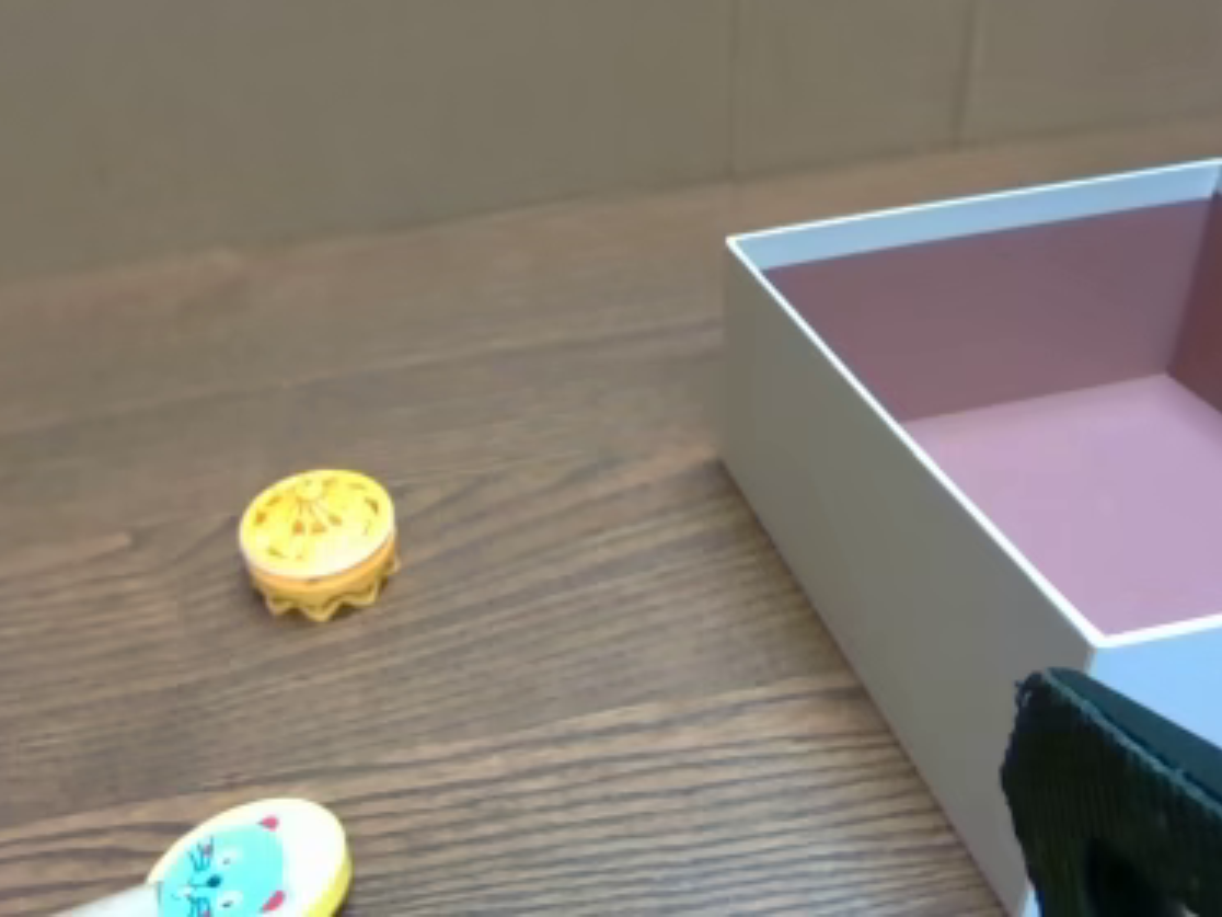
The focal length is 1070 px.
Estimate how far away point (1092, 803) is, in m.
0.082
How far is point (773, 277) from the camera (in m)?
0.362
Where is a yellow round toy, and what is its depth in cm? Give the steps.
Location: (320, 524)
Opposite edges: (241, 545), (395, 545)
Span in pixels = 395 - 241 = 154 px
Real span: about 4.9 cm
Depth = focal length * real span / span in pixels = 1070 * 4.9 / 154 = 34.0 cm
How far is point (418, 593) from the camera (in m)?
0.350
